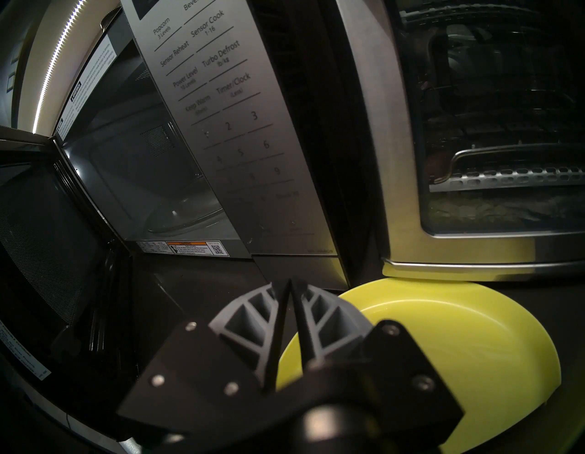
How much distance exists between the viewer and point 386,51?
0.276 feet

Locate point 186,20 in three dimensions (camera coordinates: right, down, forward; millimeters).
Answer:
(-56, -110, 100)

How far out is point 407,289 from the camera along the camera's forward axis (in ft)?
0.548

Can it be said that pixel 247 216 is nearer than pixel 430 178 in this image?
No

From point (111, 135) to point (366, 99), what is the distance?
542mm

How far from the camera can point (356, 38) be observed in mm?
86

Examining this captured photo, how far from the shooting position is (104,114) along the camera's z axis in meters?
0.359

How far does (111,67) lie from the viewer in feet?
0.595

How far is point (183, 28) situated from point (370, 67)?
4.04 inches

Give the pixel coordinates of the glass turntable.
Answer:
(187, 218)

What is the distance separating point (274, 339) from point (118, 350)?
0.766 feet

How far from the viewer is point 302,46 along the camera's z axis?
115 mm

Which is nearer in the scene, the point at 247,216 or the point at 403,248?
the point at 403,248

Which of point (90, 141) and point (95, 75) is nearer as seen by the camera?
point (95, 75)

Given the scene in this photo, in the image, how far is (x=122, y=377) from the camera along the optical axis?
172 mm

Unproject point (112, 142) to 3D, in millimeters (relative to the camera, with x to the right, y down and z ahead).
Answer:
(-383, -171, 426)

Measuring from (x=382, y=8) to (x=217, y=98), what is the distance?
0.095m

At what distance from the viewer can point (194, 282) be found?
1.002 ft
